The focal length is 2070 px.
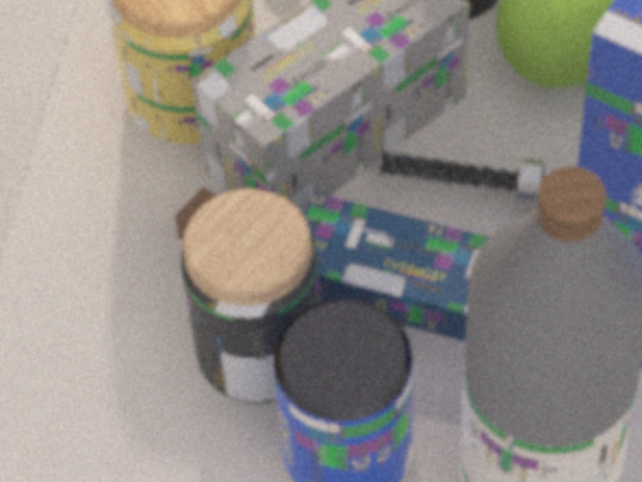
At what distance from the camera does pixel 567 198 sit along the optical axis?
2.973 ft

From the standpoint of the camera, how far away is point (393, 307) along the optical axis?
1.22 m

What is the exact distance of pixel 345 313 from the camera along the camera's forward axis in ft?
3.65

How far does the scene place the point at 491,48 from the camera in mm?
1347

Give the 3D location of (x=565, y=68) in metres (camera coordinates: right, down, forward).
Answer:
(0.152, -0.107, 1.282)

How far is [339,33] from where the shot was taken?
1.24 meters

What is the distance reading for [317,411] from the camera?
1.08 meters

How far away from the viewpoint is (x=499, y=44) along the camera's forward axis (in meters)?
1.31

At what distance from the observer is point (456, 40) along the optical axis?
1266mm

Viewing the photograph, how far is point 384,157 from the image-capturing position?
1.27m
